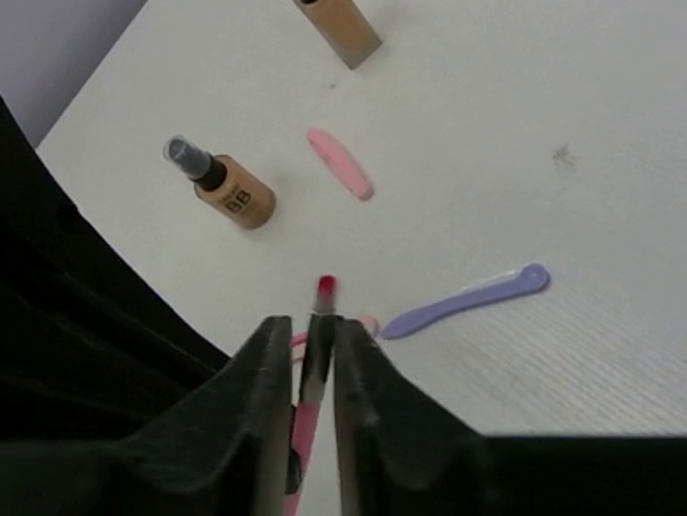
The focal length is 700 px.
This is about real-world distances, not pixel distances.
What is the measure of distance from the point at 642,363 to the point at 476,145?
0.553ft

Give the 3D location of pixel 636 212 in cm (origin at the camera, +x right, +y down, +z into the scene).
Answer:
(16.0, -2.5, 38.6)

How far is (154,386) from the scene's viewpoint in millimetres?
157

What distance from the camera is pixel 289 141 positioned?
52.8 centimetres

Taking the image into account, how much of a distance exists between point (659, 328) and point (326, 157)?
24.9 centimetres

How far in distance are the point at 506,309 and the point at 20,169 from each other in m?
0.30

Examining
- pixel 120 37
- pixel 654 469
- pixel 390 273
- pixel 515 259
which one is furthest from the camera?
pixel 120 37

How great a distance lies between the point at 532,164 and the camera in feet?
1.40

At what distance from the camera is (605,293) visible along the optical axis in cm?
37.9

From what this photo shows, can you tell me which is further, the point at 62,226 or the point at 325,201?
the point at 325,201

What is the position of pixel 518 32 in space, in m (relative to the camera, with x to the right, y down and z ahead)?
(0.117, -0.151, 0.465)

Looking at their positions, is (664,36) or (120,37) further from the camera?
(120,37)

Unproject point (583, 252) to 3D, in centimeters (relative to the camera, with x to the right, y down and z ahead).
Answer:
(13.3, -0.3, 39.2)

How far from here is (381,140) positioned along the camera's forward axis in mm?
487

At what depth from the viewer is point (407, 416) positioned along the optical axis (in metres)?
0.09

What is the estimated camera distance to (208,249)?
52.7 cm

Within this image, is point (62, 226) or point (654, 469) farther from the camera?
point (62, 226)

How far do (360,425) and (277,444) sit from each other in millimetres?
28

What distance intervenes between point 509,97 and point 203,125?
261 millimetres

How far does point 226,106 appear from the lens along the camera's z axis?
0.58 meters

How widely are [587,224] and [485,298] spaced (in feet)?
0.23

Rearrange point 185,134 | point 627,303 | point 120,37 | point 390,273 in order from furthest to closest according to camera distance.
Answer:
point 120,37 > point 185,134 > point 390,273 > point 627,303

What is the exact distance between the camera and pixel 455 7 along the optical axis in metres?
0.50
